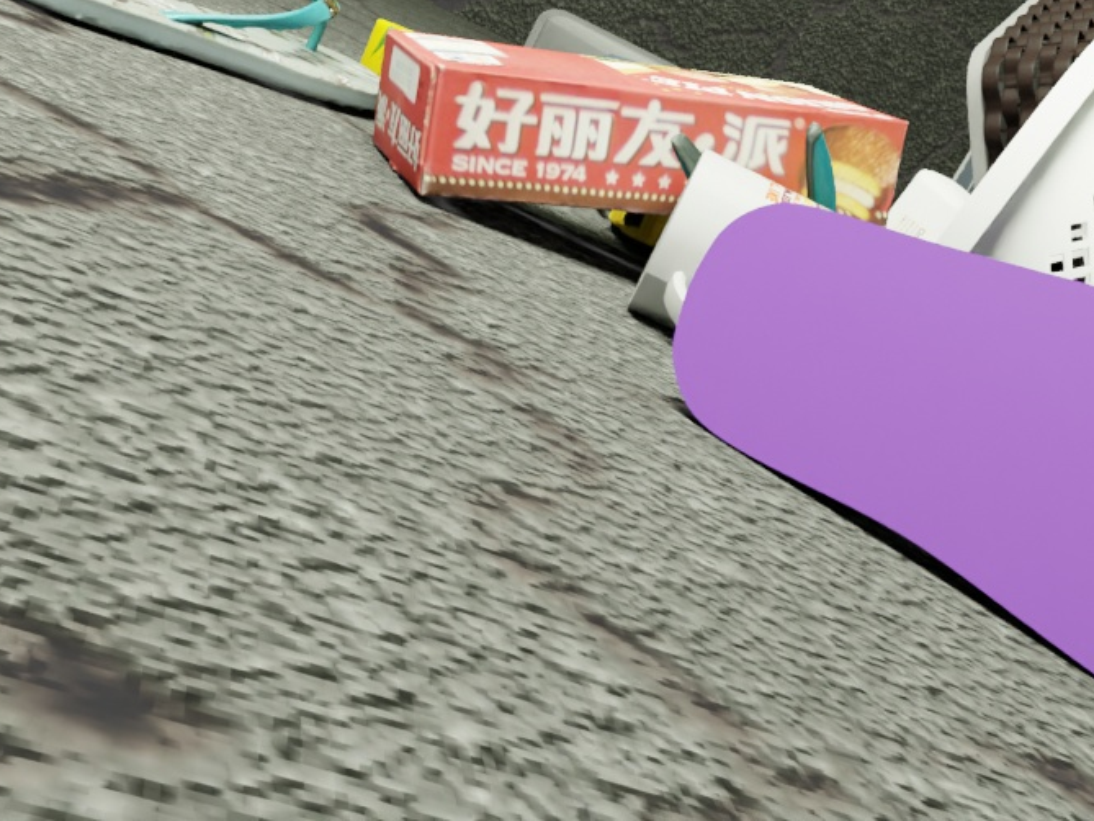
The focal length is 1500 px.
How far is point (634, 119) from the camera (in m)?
0.697
